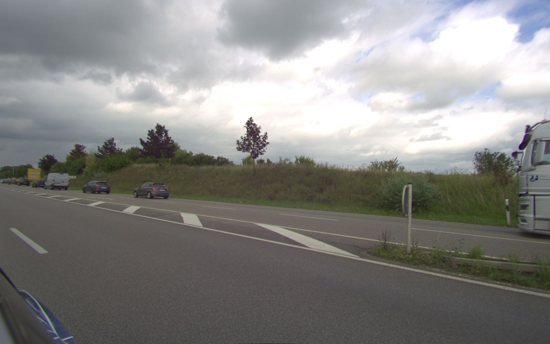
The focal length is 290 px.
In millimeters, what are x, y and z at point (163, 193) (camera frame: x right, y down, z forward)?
(-9028, 1829, 24063)

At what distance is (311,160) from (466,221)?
20.6 metres

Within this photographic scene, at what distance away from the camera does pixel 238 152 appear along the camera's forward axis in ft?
97.4

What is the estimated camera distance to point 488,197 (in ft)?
51.2

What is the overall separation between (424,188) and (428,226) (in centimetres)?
678

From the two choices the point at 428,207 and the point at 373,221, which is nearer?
the point at 373,221

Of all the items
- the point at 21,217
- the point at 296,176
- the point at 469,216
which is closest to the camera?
the point at 21,217

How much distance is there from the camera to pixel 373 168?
23460mm

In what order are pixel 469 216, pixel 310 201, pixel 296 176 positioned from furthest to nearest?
pixel 296 176
pixel 310 201
pixel 469 216

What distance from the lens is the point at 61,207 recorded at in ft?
48.0

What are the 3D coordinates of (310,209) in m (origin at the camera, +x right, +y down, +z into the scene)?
(2.56, 2.37, 18.23)

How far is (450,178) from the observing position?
61.4 feet

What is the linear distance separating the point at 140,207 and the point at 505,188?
1995 cm

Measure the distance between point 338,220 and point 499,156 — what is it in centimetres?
1791

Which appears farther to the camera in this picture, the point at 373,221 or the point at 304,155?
the point at 304,155

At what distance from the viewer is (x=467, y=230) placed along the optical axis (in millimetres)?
9700

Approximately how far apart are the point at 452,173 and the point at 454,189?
3.19 meters

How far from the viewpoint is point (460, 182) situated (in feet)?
56.5

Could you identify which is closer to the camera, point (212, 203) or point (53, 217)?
point (53, 217)

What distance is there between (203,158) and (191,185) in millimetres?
11417

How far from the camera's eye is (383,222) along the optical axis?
11281 mm

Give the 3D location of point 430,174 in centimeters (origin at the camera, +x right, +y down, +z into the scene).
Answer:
(1055, 21, 1888)

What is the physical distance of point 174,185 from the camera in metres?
35.5
